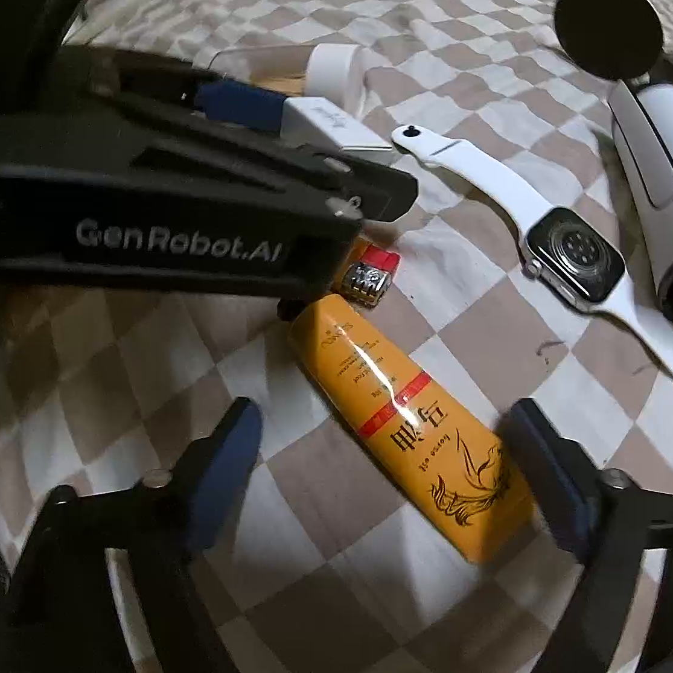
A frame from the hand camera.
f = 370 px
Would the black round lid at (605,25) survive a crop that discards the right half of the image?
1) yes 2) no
2)
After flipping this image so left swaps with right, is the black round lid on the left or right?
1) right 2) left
2)
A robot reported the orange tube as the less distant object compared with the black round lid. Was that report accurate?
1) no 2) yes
2)
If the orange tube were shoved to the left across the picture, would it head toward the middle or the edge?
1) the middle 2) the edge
1)
